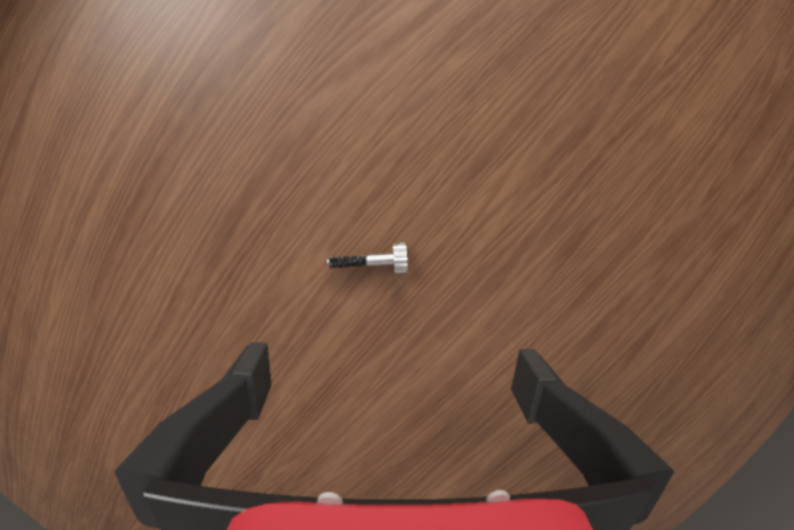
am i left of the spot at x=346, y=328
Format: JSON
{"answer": false}
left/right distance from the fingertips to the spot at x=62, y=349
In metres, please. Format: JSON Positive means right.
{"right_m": -0.289}
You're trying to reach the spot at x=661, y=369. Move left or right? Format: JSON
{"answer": "right"}
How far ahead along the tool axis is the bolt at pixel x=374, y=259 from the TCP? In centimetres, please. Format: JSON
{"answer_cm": 11.2}
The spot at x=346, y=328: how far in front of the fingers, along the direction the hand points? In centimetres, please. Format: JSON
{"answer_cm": 12.5}
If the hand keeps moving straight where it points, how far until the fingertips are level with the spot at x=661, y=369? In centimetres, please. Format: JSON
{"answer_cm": 12.6}
